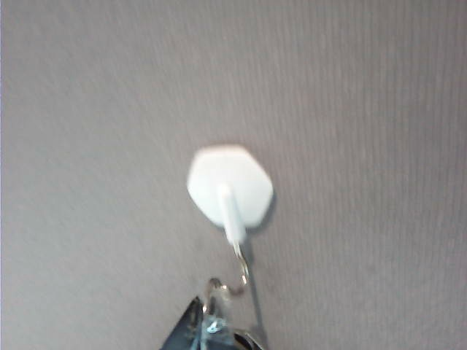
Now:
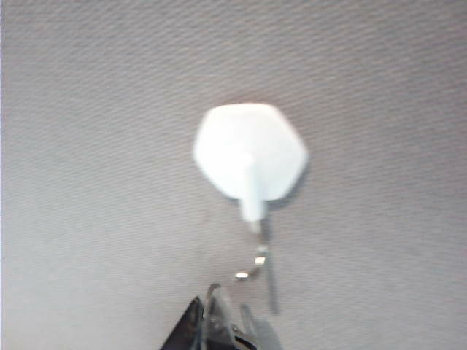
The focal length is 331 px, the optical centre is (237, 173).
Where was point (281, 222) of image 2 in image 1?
[259, 247]
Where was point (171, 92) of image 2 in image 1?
[169, 140]
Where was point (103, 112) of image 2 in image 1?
[118, 156]
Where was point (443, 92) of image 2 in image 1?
[367, 138]
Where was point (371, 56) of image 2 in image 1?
[312, 113]
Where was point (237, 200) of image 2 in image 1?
[222, 229]
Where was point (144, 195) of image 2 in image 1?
[147, 225]
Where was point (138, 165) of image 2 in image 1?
[143, 200]
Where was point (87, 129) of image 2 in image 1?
[104, 170]
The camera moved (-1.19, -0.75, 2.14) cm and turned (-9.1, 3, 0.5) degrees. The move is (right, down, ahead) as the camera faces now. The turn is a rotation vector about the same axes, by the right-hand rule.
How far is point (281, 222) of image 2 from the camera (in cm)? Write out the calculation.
Match in image 1: (259, 247)
Lens distortion: small
With the camera's turn undone = (259, 247) rotated by (9.1, -3, -0.5) degrees = (242, 193)
Parallax in x = 242 − 281 = -39 px
Pixels from centre = 242 − 237 = 5 px
Depth = (focal length × move right − pixels from centre × move ahead) / parallax = (331 × (-1.19) − 5 × 2.14) / (-39) = (-393.89 − 10.7) / (-39) = -404.59 / (-39) = 10.4 cm
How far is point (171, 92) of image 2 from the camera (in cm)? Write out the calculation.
Match in image 1: (169, 140)
Lens distortion: small
With the camera's turn undone = (169, 140) rotated by (9.1, -3, -0.5) degrees = (148, 86)
Parallax in x = 148 − 171 = -23 px
Pixels from centre = 148 − 237 = -89 px
Depth = (focal length × move right − pixels from centre × move ahead) / parallax = (331 × (-1.19) − (-89) × 2.14) / (-23) = (-393.89 − (-190.46)) / (-23) = -203.43 / (-23) = 8.8 cm
